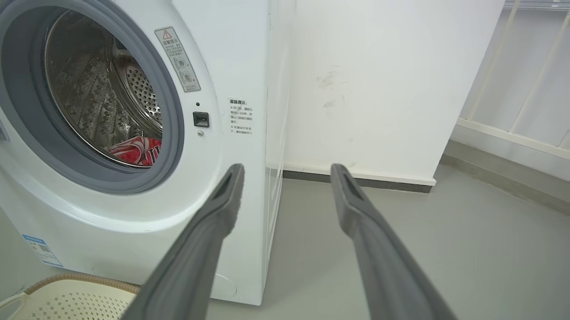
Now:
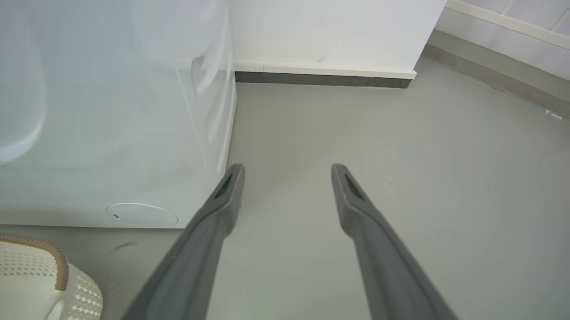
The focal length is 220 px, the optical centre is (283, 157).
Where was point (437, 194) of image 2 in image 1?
[463, 298]
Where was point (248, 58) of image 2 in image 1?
[293, 161]
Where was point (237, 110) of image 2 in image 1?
[281, 201]
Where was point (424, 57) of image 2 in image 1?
[443, 165]
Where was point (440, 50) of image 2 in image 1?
[458, 160]
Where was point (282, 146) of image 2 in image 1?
[318, 237]
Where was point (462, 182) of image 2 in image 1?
[487, 287]
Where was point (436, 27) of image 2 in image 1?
[453, 140]
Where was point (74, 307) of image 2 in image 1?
out of view
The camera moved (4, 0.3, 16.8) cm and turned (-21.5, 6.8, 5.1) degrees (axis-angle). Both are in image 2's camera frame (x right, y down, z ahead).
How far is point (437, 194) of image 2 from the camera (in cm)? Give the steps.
Match in image 1: (463, 298)
Lens distortion: too large to triangulate
Depth by eye ≈ 56.9 cm
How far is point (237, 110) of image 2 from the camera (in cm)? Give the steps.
Match in image 1: (281, 201)
Lens distortion: small
Corrected for the turn = (281, 201) rotated by (21.5, -6.8, -5.1) degrees = (255, 119)
Shift in x = 255 − 237 = 18 px
Pixels from centre = 255 − 283 = -28 px
Depth = (focal length × move right − pixels from centre × move ahead) / shift = (220 × 4 − (-28) × 16.8) / 18 = (880 − (-470.4)) / 18 = 1350.4 / 18 = 75.0 cm
